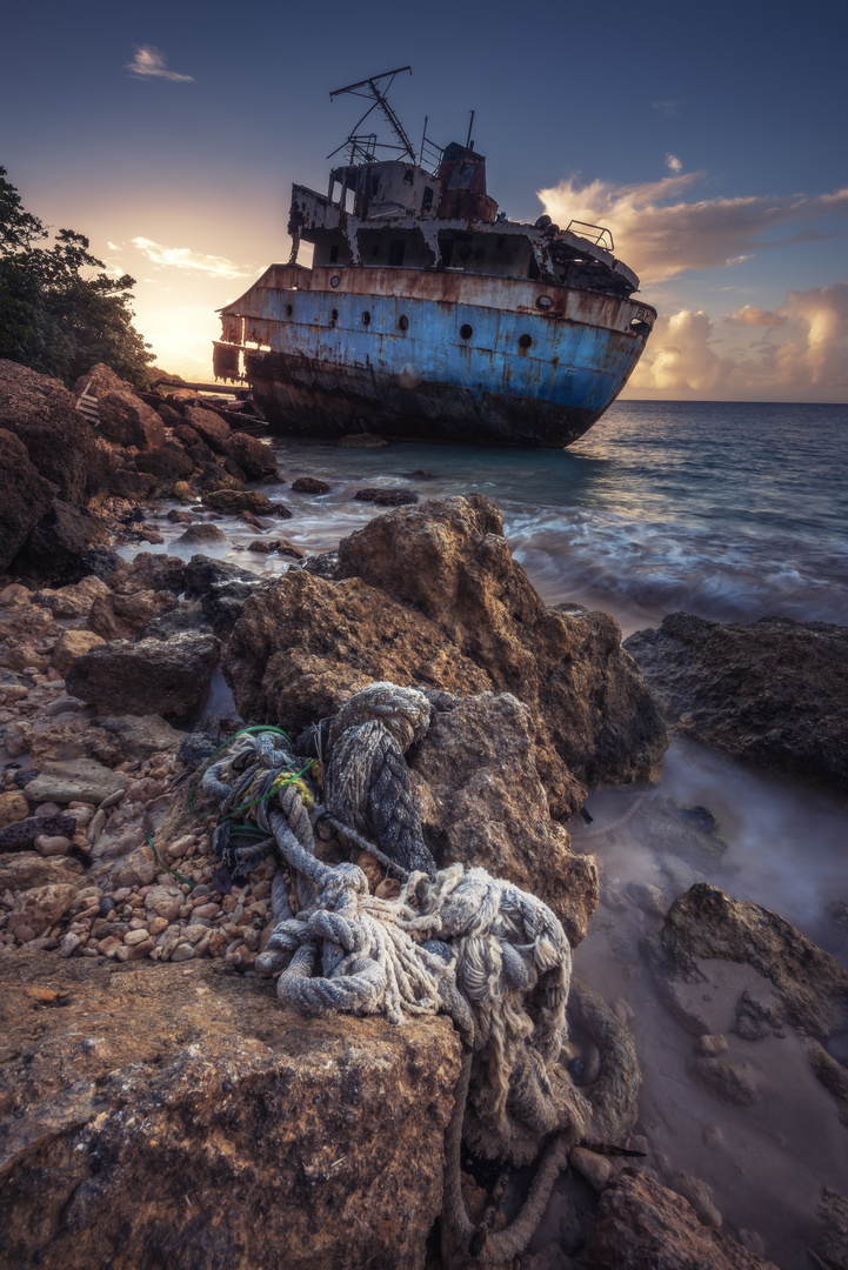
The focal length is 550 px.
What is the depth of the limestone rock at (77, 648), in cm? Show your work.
Edges: (54, 667), (94, 632)
Physical size ≈ 33.3 cm
Size in pixels = √((94 - 54)² + (667 - 632)²) = 53 px
Depth = focal length × physical size / size in pixels = 550 × 33.3 / 53 = 345.6 cm
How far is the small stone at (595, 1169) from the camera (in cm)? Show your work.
Edges: (574, 1147), (608, 1184)
Physical size ≈ 14.7 cm
Size in pixels = √((608 - 574)² + (1184 - 1147)²) = 50 px
Depth = focal length × physical size / size in pixels = 550 × 14.7 / 50 = 161.7 cm
